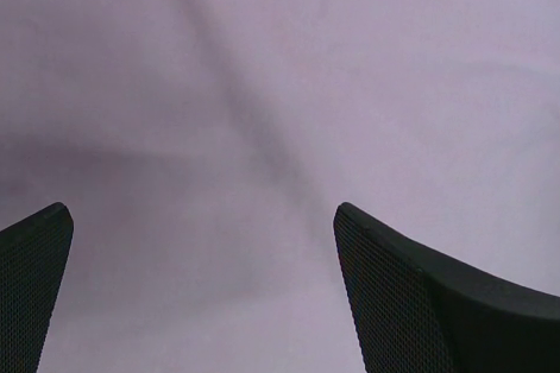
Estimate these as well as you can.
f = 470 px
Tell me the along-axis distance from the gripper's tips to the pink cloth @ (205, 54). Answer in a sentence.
The forward offset of the pink cloth @ (205, 54) from the gripper's fingertips along the gripper's pointing direction is 2.6 inches.

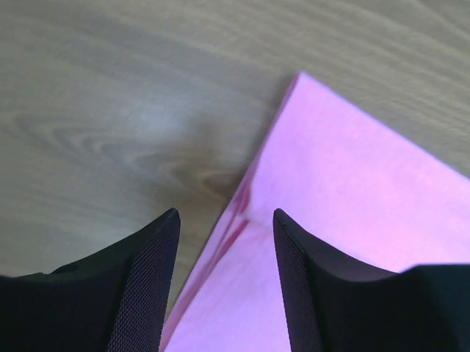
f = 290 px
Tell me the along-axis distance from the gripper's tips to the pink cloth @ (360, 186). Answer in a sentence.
The forward offset of the pink cloth @ (360, 186) from the gripper's fingertips along the gripper's pointing direction is 1.8 inches.

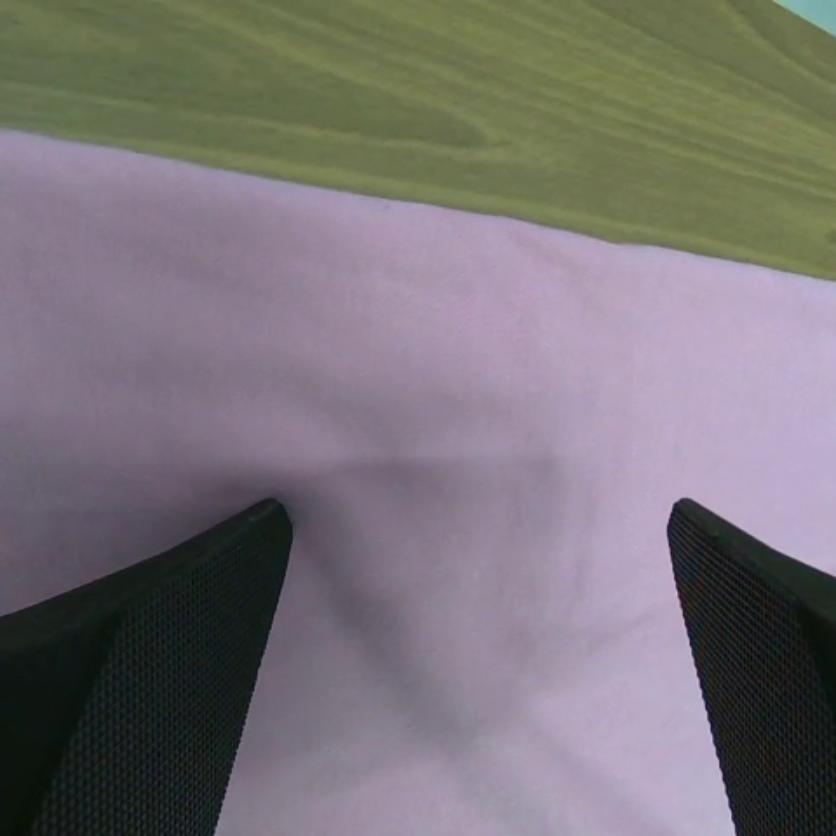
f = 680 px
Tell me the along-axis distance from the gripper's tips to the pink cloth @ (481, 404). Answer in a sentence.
The forward offset of the pink cloth @ (481, 404) from the gripper's fingertips along the gripper's pointing direction is 1.5 inches.

